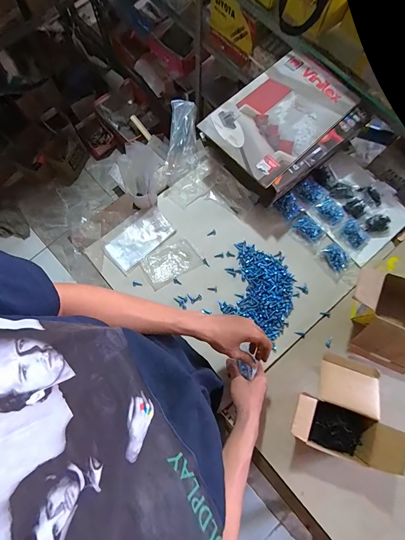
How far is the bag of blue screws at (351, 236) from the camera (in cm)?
69.5
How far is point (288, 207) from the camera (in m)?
0.699
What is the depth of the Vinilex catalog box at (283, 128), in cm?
70.6
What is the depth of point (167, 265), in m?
0.680
